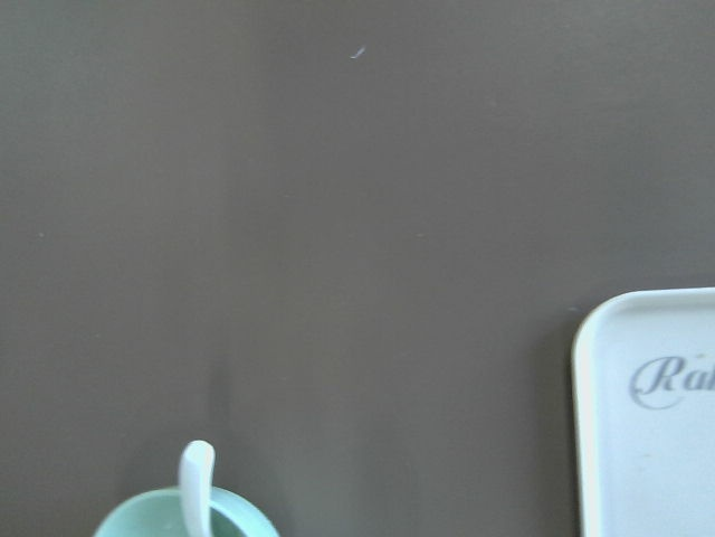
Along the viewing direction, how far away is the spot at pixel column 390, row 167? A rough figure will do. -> 32 cm
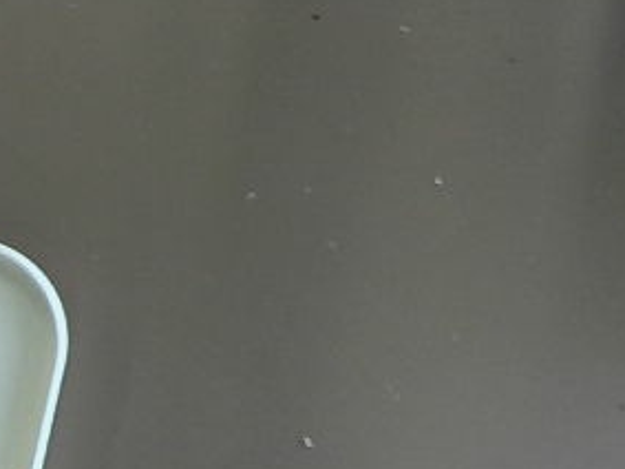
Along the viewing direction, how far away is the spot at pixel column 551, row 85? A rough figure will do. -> 35 cm
